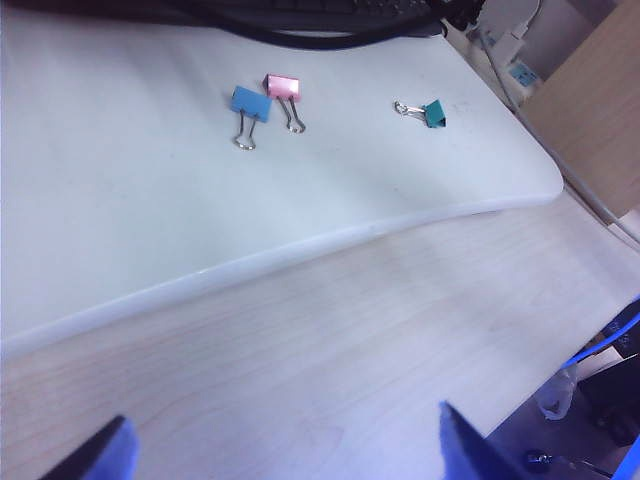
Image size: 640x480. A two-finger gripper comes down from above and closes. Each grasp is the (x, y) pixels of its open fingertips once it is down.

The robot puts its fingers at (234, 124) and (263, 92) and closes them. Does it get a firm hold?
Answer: No

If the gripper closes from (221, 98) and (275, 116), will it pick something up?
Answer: Yes

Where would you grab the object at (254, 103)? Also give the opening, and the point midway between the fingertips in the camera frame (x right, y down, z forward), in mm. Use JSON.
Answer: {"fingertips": [[215, 90], [282, 124]], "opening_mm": 49, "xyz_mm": [-54, -91, 310]}

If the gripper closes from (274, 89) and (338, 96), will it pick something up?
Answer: No

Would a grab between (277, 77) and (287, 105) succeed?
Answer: Yes

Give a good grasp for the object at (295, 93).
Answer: [[244, 83], [315, 95]]

